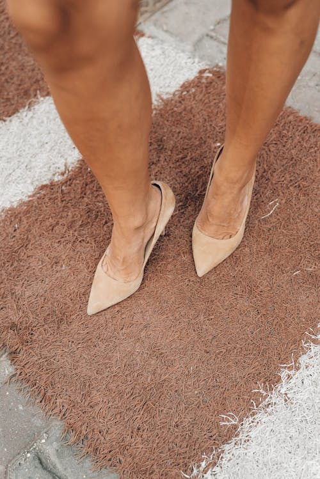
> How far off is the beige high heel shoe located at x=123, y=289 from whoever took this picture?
Around 1.033 m
